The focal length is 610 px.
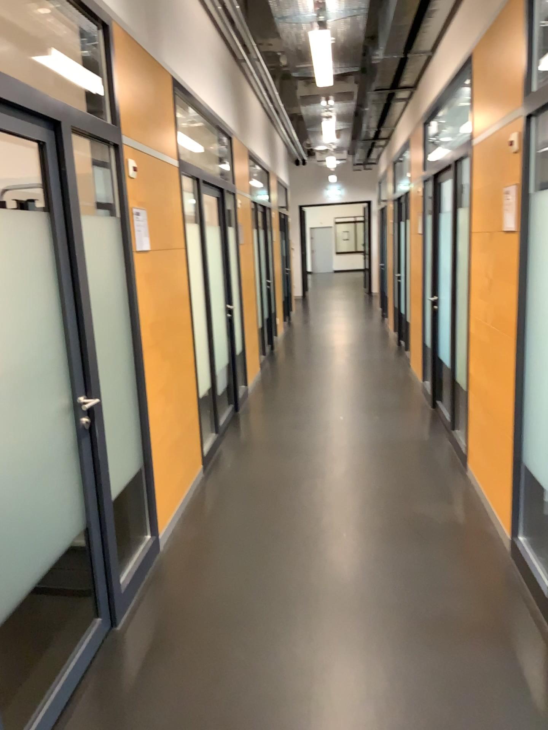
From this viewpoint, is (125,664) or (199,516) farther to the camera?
(199,516)

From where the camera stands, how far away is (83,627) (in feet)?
8.62

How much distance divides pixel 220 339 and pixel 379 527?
2.11 metres

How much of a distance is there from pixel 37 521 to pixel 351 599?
143 centimetres

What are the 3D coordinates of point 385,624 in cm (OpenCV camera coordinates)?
(47, 112, 255)

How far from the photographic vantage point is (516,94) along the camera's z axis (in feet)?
9.55

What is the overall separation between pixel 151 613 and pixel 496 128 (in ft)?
8.88

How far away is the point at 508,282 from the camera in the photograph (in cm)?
291

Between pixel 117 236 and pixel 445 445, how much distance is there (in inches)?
117

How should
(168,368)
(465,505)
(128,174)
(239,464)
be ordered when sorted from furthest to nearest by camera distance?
(239,464)
(465,505)
(168,368)
(128,174)

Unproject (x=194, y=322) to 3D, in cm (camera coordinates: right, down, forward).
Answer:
(-55, -24, 430)

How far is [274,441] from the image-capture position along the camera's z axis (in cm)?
493

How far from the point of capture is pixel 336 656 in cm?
237

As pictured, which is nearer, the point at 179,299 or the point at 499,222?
the point at 499,222

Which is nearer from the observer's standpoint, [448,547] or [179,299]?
[448,547]

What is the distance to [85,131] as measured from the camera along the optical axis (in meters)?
2.32

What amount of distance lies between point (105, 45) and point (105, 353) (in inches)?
55.6

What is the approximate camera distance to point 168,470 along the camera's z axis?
11.0ft

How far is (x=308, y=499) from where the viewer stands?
12.5 ft

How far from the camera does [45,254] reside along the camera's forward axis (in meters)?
2.20

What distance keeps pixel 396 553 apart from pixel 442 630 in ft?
2.02

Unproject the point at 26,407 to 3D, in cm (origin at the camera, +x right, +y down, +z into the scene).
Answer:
(-81, 17, 201)

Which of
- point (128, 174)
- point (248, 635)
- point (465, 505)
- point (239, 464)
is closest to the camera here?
point (248, 635)
